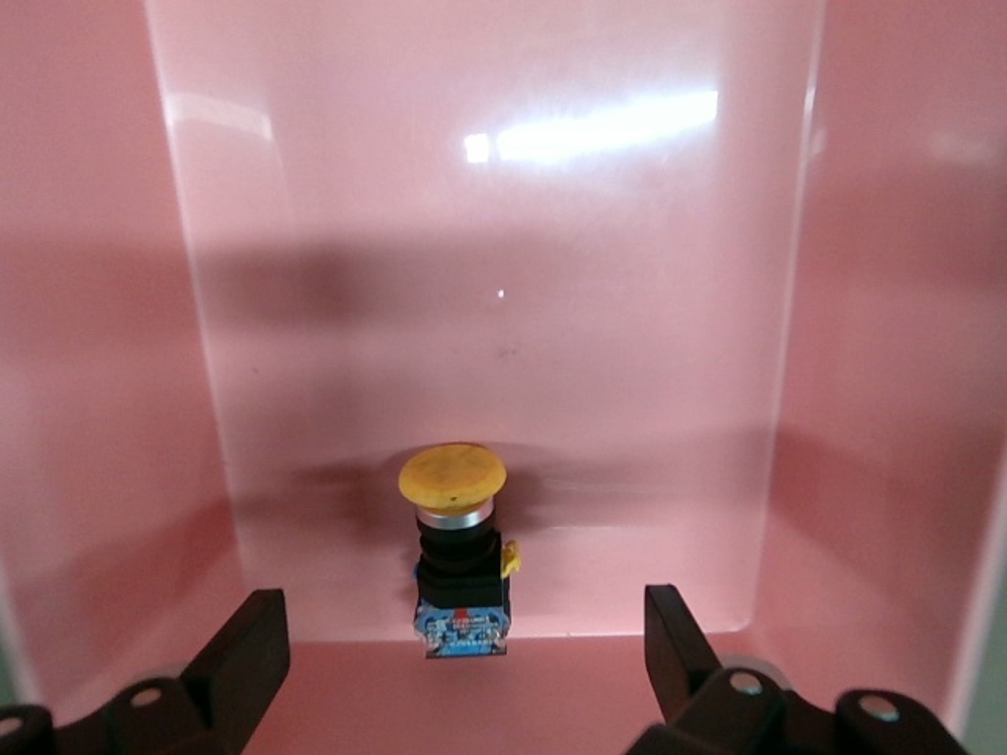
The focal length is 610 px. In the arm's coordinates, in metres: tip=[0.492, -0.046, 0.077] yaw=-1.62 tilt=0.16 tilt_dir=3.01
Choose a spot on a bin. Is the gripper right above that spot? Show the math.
Bin: at (96, 394)
Spot straight below the gripper: (476, 510)
Gap right in the picture: about -0.110 m
Gap up in the picture: about 0.051 m
Picture right, in the arm's axes = (cos(yaw), sin(yaw)) = (cos(-1.62), sin(-1.62)) = (-0.049, -0.999)
Picture up, in the arm's axes = (-sin(yaw), cos(yaw)) = (0.999, -0.049)
Move = gap right * picture right + gap up * picture up = -0.110 * (-0.049, -0.999) + 0.051 * (0.999, -0.049) = (0.056, 0.107) m
Goal = tip + move = (0.492, -0.046) + (0.056, 0.107) = (0.548, 0.061) m
Distance to move = sqrt(0.056^2 + 0.107^2) = 0.121 m
Lined up (within 0.02 m)? 0.121 >= 0.02, so no
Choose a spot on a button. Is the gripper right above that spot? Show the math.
Button: at (455, 551)
Spot straight below the gripper: (476, 510)
Gap right in the picture: about -0.008 m
Gap up in the picture: about -0.016 m
Picture right, in the arm's axes = (cos(yaw), sin(yaw)) = (cos(-1.62), sin(-1.62)) = (-0.049, -0.999)
Picture up, in the arm's axes = (-sin(yaw), cos(yaw)) = (0.999, -0.049)
Move = gap right * picture right + gap up * picture up = -0.008 * (-0.049, -0.999) + (-0.016) * (0.999, -0.049) = (-0.016, 0.009) m
Goal = tip + move = (0.492, -0.046) + (-0.016, 0.009) = (0.476, -0.037) m
Distance to move = sqrt((-0.016)^2 + 0.009^2) = 0.018 m
Lined up (within 0.02 m)? 0.018 < 0.02, so yes
